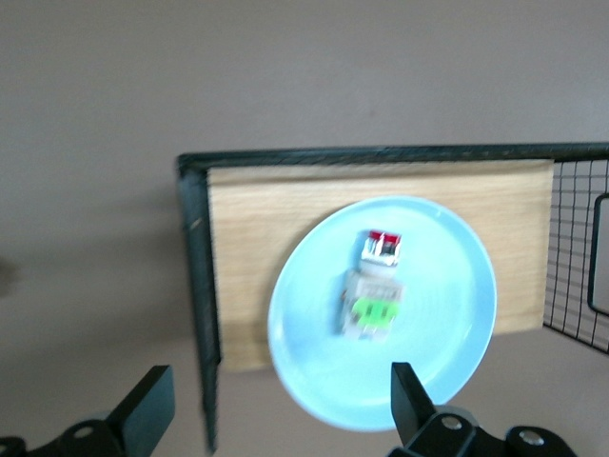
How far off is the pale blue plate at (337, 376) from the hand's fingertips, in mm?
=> Distance is 148 millimeters.
